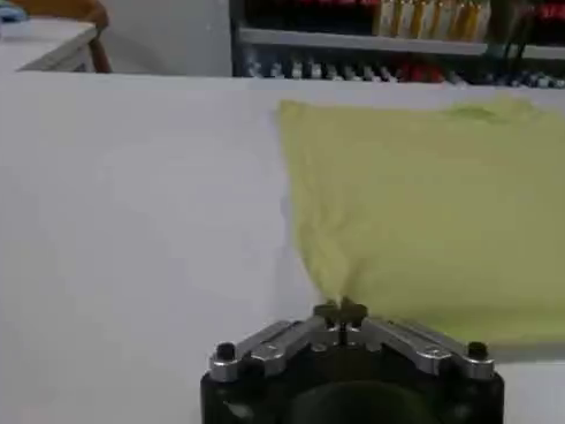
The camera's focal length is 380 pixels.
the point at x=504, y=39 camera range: 127.0 cm
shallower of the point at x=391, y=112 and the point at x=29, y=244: the point at x=29, y=244
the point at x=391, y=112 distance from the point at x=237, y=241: 34.9 cm
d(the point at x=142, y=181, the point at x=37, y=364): 19.4 cm
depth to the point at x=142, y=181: 37.7 cm
